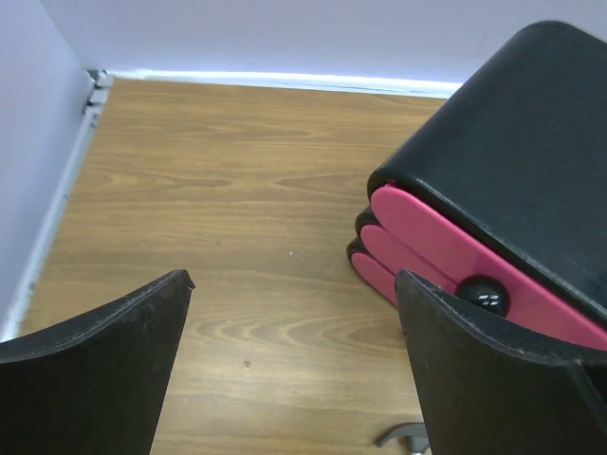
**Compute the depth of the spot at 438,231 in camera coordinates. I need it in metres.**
Somewhere near 0.218 metres.

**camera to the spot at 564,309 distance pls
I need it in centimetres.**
That's 18.9 centimetres.

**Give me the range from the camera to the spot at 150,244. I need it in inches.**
Estimated at 15.3 inches.

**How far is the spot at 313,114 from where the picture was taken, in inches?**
Depth: 18.3 inches.

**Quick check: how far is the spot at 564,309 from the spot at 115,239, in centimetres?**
Straight line: 39.2 centimetres.

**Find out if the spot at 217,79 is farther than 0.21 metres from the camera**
yep

